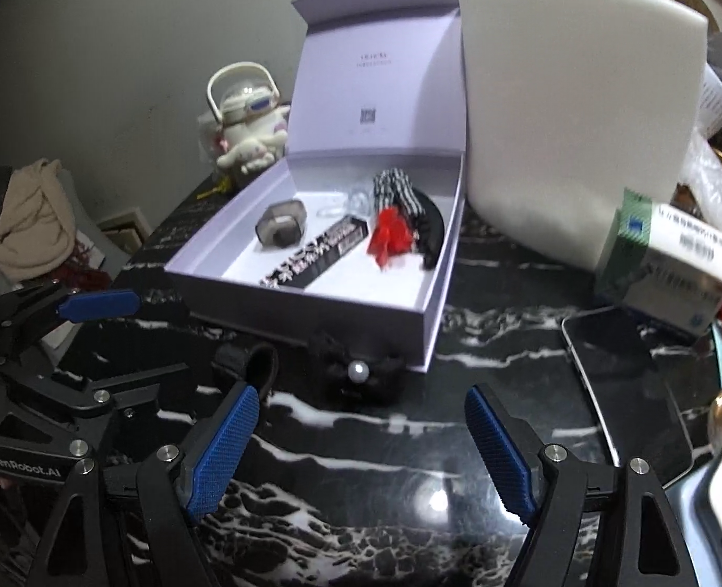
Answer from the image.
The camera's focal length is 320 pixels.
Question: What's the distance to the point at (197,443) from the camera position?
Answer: About 76mm

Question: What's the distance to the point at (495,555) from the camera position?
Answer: About 115mm

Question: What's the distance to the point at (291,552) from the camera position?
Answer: About 133mm

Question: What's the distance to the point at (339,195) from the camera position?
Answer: About 385mm

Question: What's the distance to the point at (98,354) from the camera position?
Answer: About 265mm

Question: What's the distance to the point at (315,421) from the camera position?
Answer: About 192mm

